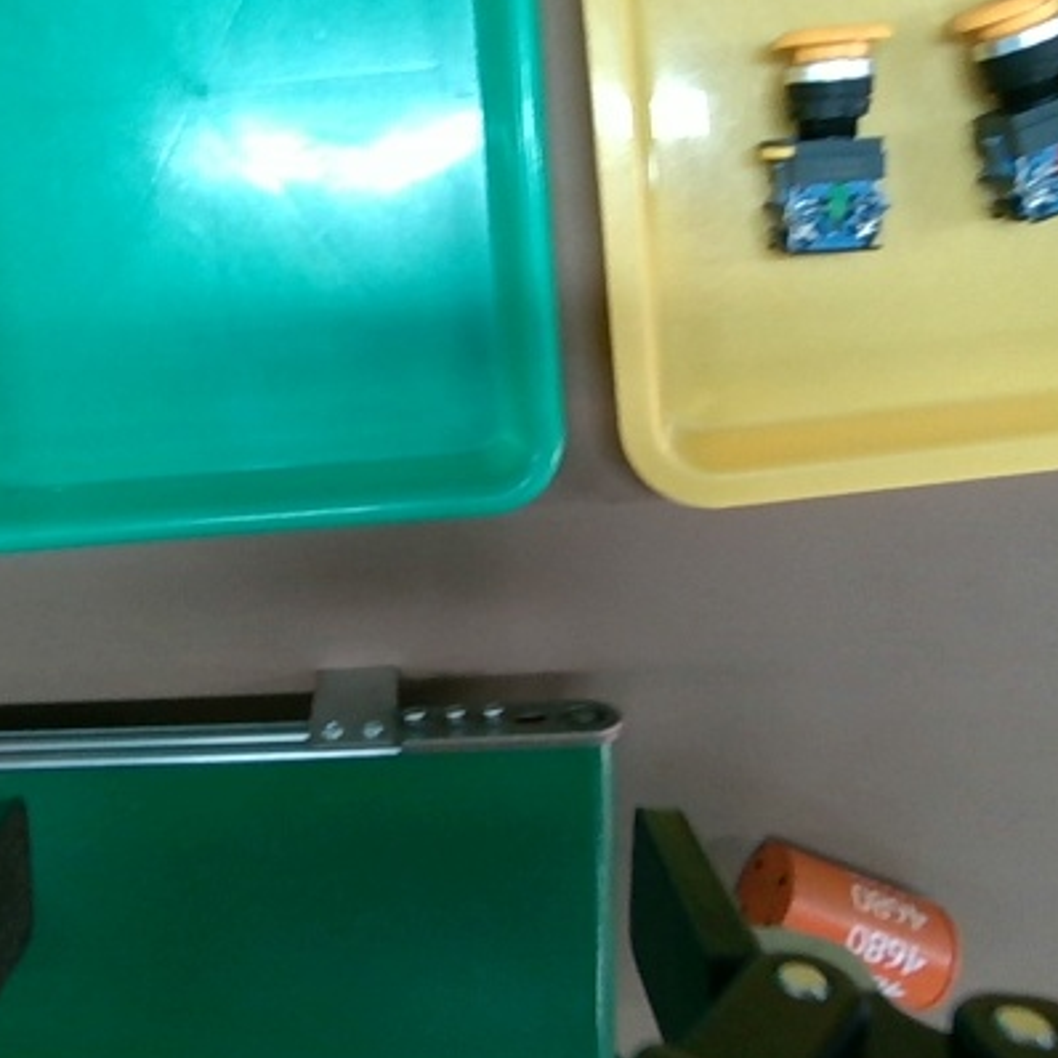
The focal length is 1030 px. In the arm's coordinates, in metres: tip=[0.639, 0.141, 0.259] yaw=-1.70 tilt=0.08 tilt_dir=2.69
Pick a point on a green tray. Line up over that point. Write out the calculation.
Green tray: at (192, 81)
Where the gripper would land: (390, 489)
Error right in the image ≈ -0.072 m
Error up in the image ≈ 0.157 m
Image right, in the arm's axes = (cos(yaw), sin(yaw)) = (cos(-1.70), sin(-1.70)) = (-0.129, -0.992)
Image up, in the arm's axes = (-sin(yaw), cos(yaw)) = (0.992, -0.129)
Move = error right × image right + error up × image up = -0.072 × (-0.129, -0.992) + 0.157 × (0.992, -0.129) = (0.165, 0.051) m
Target = tip + move = (0.639, 0.141) + (0.165, 0.051) = (0.804, 0.192) m
Length of the move = √(0.165² + 0.051²) = 0.173 m
Lined up already (within 0.02 m)? 0.173 ≥ 0.02, so no
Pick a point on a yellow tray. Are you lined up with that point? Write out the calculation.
Yellow tray: at (990, 346)
Where the gripper would land: (390, 489)
Error right in the image ≈ 0.240 m
Error up in the image ≈ 0.052 m
Image right, in the arm's axes = (cos(yaw), sin(yaw)) = (cos(-1.70), sin(-1.70)) = (-0.129, -0.992)
Image up, in the arm's axes = (-sin(yaw), cos(yaw)) = (0.992, -0.129)
Move = error right × image right + error up × image up = 0.240 × (-0.129, -0.992) + 0.052 × (0.992, -0.129) = (0.021, -0.245) m
Target = tip + move = (0.639, 0.141) + (0.021, -0.245) = (0.660, -0.104) m
Length of the move = √(0.021² + (-0.245)²) = 0.246 m
Lined up (within 0.02 m)? 0.246 ≥ 0.02, so no
